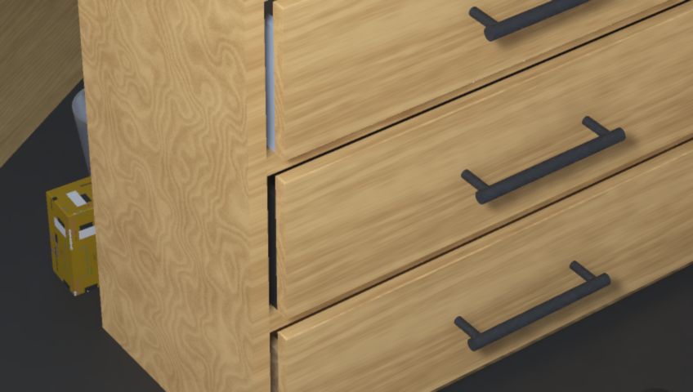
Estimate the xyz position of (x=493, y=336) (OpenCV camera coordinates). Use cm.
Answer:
(11.5, 11.0, 175.2)

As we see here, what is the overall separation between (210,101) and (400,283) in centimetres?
23.8

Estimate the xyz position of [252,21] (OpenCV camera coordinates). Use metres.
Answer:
(-0.062, -0.116, 1.487)

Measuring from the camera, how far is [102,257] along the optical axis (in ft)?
6.003

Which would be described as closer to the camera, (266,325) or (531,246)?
(266,325)

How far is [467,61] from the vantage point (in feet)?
5.320

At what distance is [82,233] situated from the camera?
74.14 inches

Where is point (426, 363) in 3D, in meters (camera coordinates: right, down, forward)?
(0.064, 0.134, 1.776)

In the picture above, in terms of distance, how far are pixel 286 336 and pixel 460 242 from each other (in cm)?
17.2

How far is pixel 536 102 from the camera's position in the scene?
5.556ft

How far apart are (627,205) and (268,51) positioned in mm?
434

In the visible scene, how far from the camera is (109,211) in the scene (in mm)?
1784

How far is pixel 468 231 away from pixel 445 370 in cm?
13.5

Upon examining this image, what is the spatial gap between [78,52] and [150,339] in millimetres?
1929

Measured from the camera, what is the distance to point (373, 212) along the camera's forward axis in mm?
1643

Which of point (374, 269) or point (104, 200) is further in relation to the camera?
point (104, 200)

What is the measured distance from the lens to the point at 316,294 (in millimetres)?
1650

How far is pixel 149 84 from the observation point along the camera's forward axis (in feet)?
5.376

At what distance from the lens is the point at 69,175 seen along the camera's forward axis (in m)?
2.055

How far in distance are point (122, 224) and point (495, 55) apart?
1.116ft
